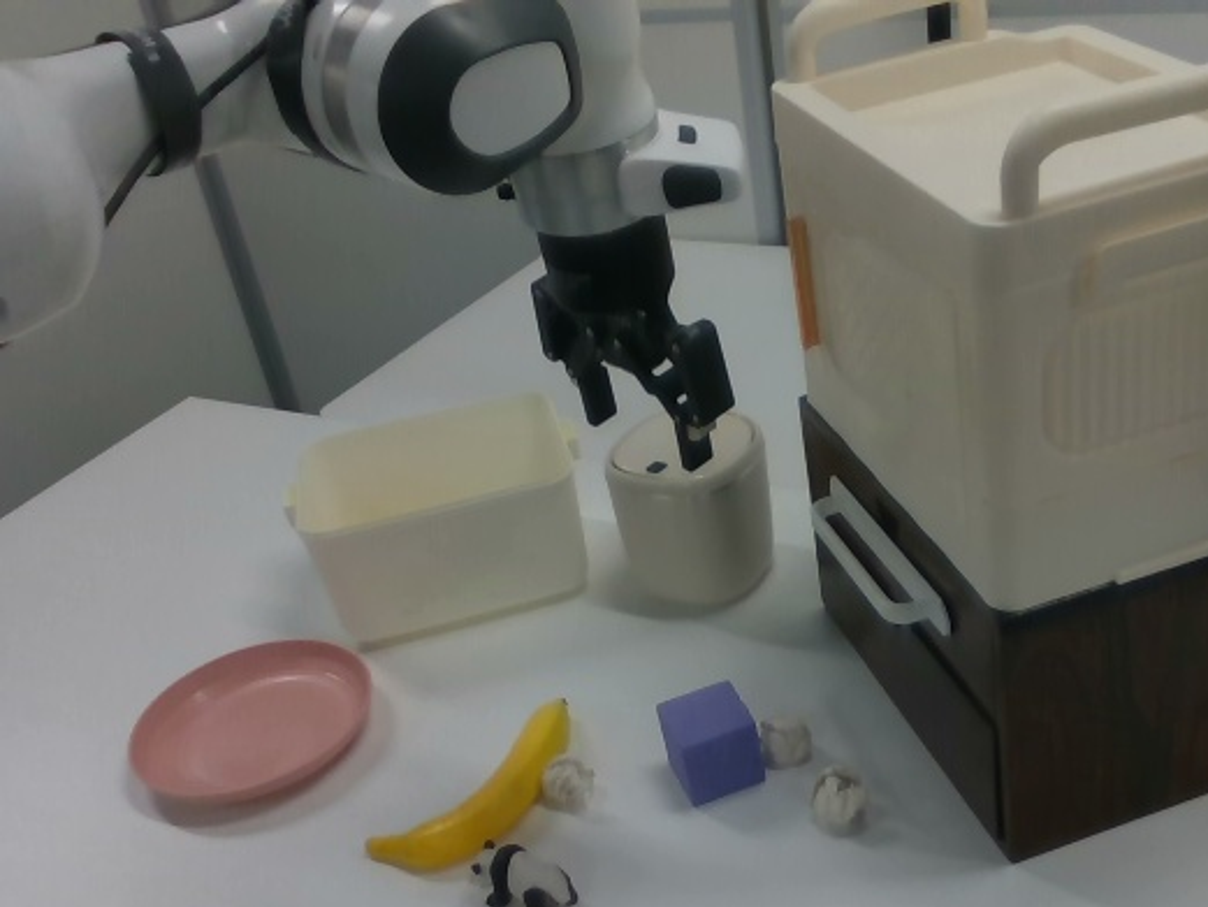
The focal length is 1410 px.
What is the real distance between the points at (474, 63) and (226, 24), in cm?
14.5
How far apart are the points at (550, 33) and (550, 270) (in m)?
0.163
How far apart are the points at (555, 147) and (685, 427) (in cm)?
19.2
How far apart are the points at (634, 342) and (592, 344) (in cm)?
3.7
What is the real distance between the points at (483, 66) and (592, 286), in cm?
16.9
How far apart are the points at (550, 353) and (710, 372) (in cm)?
14.0
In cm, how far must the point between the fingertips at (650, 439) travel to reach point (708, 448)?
5.6
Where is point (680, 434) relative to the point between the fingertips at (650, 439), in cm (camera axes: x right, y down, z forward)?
2.2, 0.1, -5.2
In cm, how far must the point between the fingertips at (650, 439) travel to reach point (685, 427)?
6.0
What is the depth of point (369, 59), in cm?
64.9
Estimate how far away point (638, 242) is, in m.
0.792
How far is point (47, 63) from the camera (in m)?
0.613
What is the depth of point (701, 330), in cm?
81.3
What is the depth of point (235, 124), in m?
0.709
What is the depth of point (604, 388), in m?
0.928
